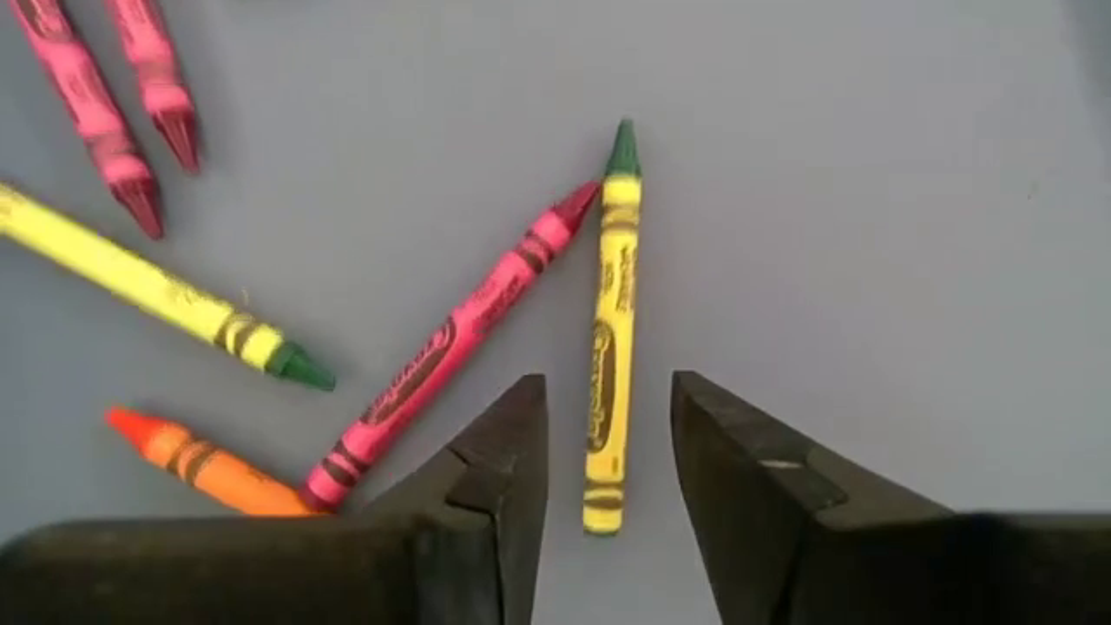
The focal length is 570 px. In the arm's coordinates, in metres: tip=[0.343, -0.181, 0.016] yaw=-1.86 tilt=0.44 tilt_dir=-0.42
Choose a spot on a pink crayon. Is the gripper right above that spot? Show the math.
Pink crayon: pixel (448, 372)
Spot straight below the gripper: (599, 402)
Error right in the picture ~ -0.032 m
Error up in the picture ~ 0.006 m
Picture right, in the arm's axes = (cos(yaw), sin(yaw)) = (cos(-1.86), sin(-1.86)) = (-0.285, -0.958)
Picture up, in the arm's axes = (-sin(yaw), cos(yaw)) = (0.958, -0.285)
Move = error right * picture right + error up * picture up = -0.032 * (-0.285, -0.958) + 0.006 * (0.958, -0.285) = (0.015, 0.029) m
Target = tip + move = (0.343, -0.181) + (0.015, 0.029) = (0.358, -0.152) m
Length of the move = sqrt(0.015**2 + 0.029**2) = 0.033 m
Lined up (within 0.02 m)? 0.033 >= 0.02, so no
